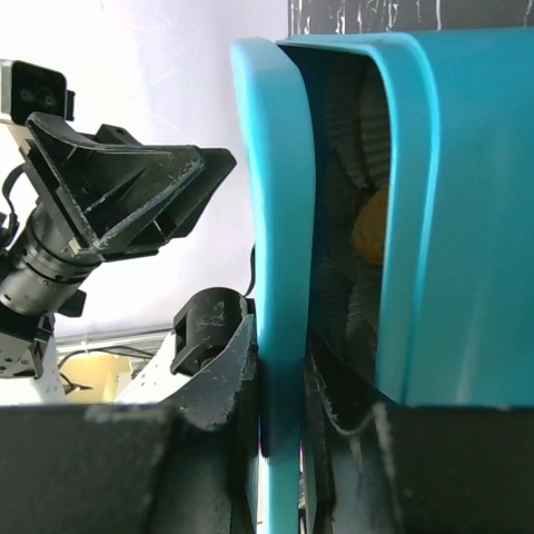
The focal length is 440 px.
State the distance between the gripper fingertips and the orange cookie. No need to be exact.

6 cm

